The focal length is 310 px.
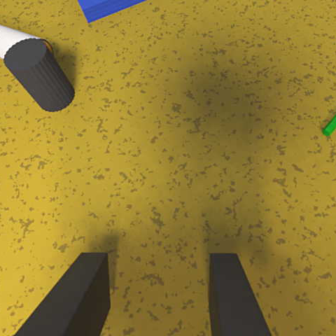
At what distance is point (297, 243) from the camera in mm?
117

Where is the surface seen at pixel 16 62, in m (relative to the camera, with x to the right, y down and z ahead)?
(-0.068, -0.048, 0.144)

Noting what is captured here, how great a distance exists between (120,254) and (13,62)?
9.9 centimetres

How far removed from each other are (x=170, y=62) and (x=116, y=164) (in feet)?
0.22

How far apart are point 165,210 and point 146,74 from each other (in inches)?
3.13

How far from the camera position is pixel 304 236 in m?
0.12

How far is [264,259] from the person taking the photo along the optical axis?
0.12 metres

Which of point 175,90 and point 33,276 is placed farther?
point 175,90

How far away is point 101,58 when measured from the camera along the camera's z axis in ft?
0.59

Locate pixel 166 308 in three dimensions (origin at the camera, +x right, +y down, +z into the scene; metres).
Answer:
(-0.001, 0.052, 0.115)

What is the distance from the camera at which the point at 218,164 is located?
0.14m

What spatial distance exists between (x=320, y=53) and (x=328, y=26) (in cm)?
2.1

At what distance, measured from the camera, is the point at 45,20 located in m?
0.20

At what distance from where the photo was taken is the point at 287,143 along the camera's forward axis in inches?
5.40

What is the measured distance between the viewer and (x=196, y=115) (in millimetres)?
152
